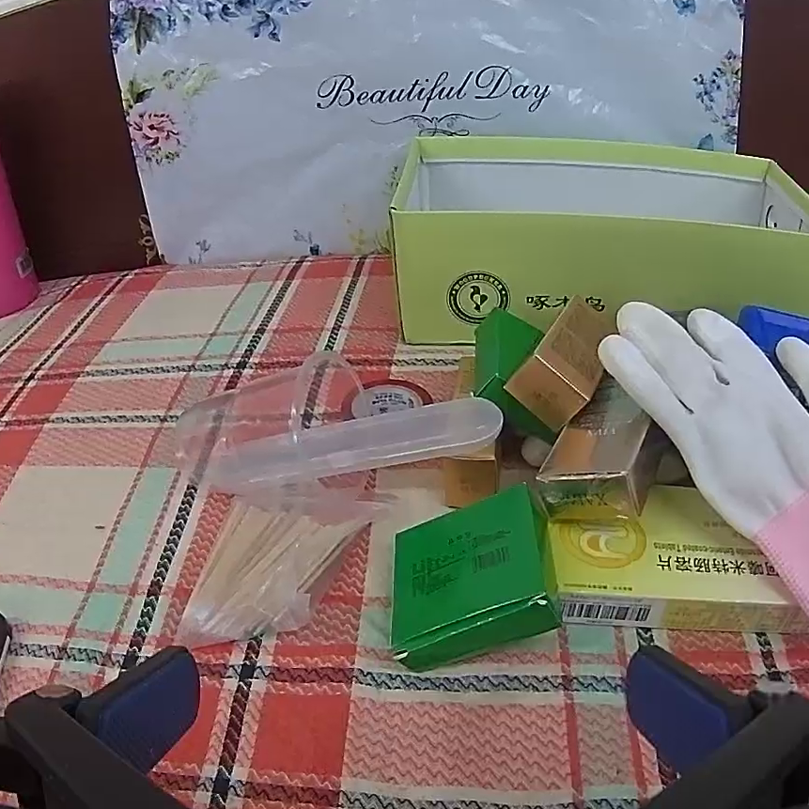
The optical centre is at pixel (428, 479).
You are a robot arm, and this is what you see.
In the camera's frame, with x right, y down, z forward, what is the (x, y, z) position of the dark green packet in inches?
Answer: (1.0, 1.3, 9.8)
